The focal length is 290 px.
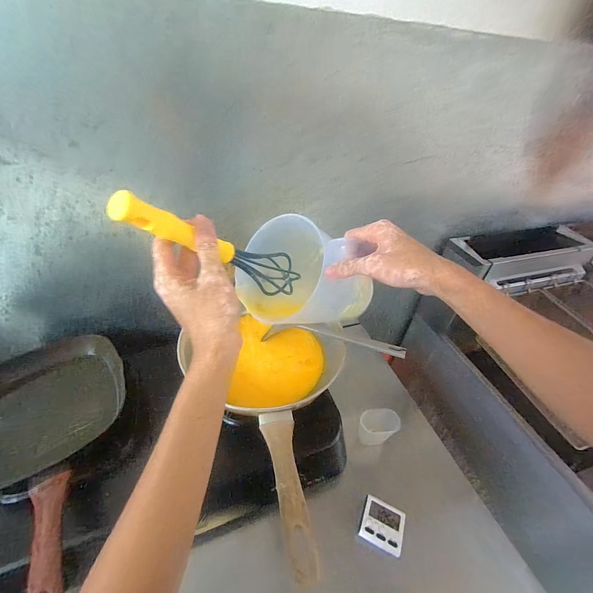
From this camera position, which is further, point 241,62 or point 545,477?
point 545,477

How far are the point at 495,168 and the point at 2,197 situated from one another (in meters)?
0.94

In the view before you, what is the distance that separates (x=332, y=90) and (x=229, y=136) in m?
0.18

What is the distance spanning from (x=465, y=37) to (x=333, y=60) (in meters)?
0.23

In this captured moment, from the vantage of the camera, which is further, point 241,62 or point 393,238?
point 241,62

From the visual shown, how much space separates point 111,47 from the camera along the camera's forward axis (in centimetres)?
34.9

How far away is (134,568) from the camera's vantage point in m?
0.20

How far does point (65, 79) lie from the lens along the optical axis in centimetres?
35.7

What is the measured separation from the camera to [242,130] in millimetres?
458

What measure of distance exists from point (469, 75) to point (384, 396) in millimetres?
668

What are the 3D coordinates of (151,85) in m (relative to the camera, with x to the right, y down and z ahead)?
(-0.196, -0.285, 0.387)

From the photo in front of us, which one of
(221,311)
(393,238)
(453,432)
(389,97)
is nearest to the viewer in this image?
(221,311)

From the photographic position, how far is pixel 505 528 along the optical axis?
689 millimetres

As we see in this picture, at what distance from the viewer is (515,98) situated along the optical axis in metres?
0.56

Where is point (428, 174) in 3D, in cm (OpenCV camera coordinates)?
(28.6, -26.4, 62.0)

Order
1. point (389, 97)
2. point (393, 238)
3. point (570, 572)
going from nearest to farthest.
point (393, 238), point (389, 97), point (570, 572)

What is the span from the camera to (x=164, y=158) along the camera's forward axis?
44.9cm

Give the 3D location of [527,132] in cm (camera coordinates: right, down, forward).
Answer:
(50.1, -35.7, 62.2)

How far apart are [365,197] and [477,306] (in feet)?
1.28

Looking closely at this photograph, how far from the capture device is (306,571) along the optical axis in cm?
29.5

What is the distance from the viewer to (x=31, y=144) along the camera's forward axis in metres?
0.39

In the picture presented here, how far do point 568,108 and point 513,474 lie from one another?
821 millimetres
